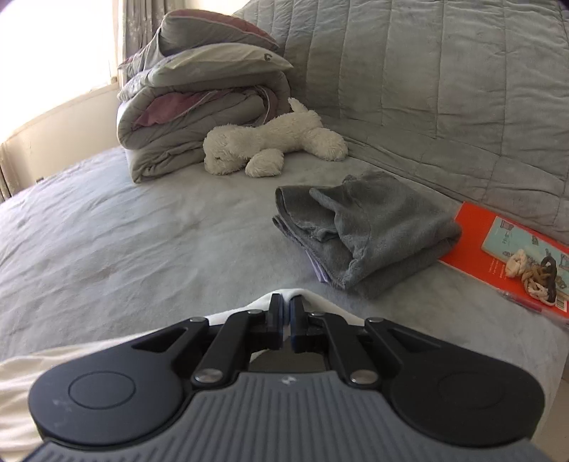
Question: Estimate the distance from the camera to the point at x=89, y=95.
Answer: 63.0 inches

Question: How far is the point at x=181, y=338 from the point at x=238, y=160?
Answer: 20.8 inches

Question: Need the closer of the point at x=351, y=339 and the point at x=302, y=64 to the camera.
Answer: the point at x=351, y=339

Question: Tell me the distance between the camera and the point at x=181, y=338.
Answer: 2.8 inches

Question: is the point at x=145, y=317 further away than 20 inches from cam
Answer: nope

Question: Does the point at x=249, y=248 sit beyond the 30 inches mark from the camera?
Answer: nope

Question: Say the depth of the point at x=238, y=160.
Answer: 21.9 inches

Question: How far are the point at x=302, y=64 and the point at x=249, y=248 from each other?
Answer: 25.9 inches

